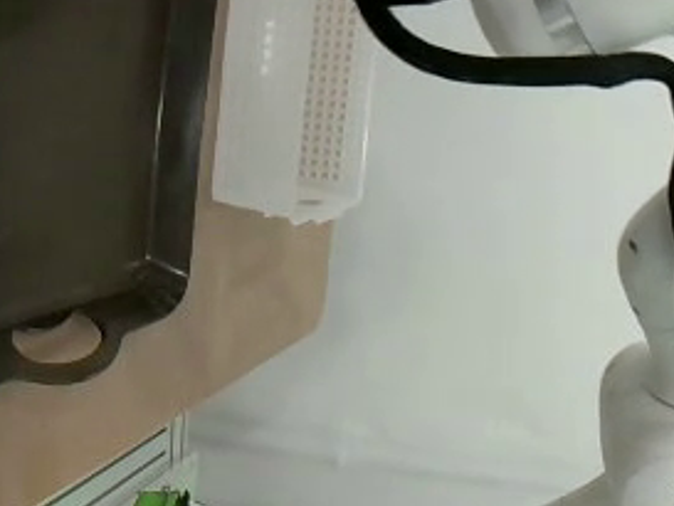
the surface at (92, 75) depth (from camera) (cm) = 52
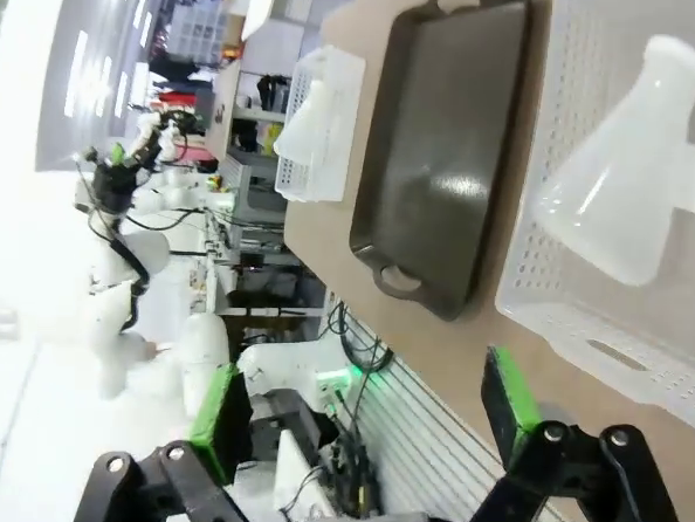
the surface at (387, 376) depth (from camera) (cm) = 85
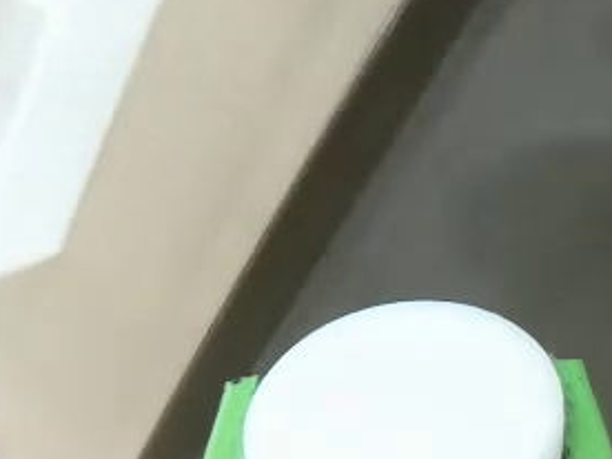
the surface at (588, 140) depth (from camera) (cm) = 28
